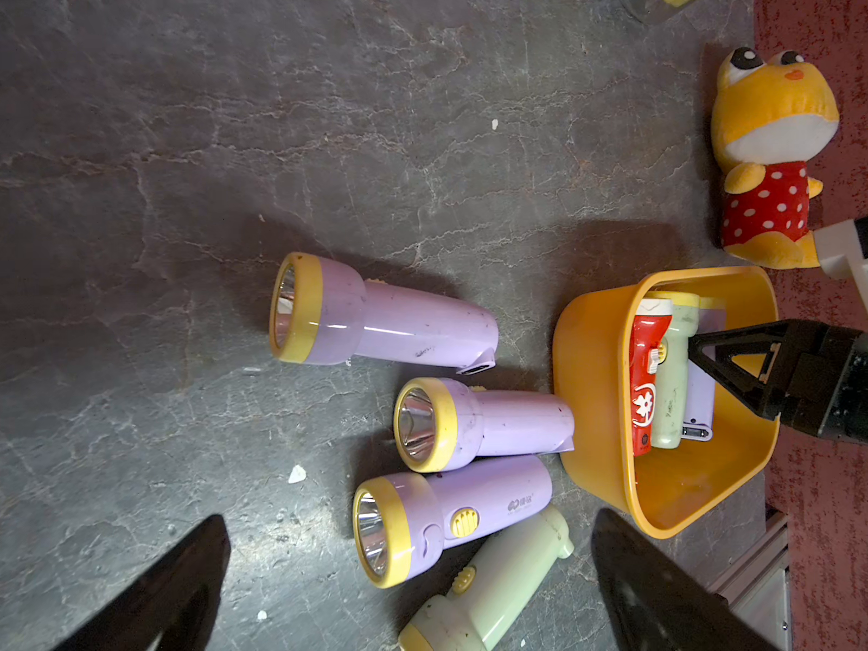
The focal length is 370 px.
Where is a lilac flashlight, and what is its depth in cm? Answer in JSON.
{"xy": [416, 514], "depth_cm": 17.3}
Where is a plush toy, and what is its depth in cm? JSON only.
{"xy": [774, 116], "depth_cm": 34.2}
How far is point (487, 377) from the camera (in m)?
0.249
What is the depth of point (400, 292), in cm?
17.9
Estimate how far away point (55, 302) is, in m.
0.141
